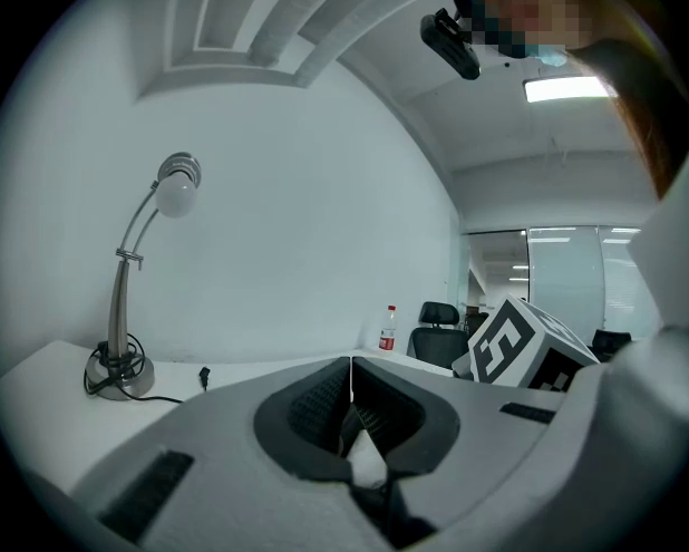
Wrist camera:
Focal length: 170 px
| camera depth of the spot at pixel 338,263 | 25.9 inches |
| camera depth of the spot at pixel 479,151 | 67.5 inches |
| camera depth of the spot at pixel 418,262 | 43.8 inches |
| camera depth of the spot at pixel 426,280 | 47.5 inches |
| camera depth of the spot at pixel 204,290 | 14.6 inches |
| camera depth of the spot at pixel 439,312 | 46.9 inches |
